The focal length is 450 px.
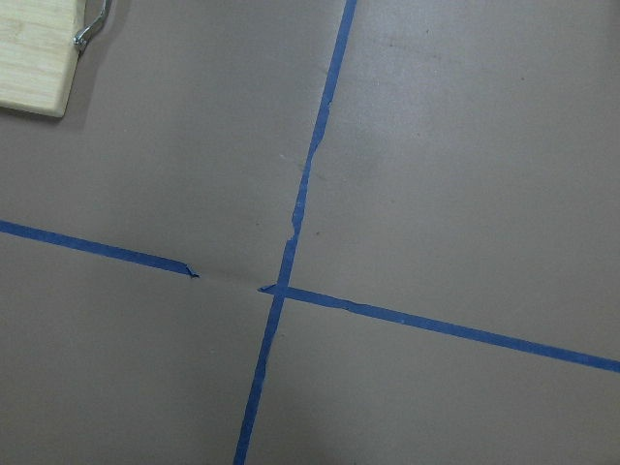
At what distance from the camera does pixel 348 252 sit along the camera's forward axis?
1.315 feet

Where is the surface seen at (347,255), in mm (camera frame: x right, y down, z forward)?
(32, 22, 401)

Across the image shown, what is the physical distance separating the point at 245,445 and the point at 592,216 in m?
0.37

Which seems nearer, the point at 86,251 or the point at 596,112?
the point at 86,251

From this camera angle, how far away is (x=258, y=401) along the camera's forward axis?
0.39m

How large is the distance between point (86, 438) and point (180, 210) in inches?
8.23

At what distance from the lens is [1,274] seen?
0.39 metres

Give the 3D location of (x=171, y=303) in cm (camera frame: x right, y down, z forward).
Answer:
(-12.1, 6.3, 39.1)

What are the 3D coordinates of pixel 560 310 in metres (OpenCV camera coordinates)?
(0.226, 0.072, 0.406)

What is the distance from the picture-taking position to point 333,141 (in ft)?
1.34

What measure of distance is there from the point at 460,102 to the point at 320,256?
0.635ft

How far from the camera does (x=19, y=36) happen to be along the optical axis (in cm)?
38.6

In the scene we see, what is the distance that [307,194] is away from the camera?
1.322 ft

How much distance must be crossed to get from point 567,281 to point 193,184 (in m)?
0.35

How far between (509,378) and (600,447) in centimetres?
10.3

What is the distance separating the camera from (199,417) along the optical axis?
15.15 inches

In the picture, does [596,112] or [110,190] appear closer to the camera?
[110,190]

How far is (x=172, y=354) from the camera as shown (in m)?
0.39

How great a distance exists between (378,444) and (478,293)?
0.16 m

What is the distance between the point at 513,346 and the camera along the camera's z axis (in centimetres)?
40.1

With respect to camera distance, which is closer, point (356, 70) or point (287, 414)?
point (287, 414)
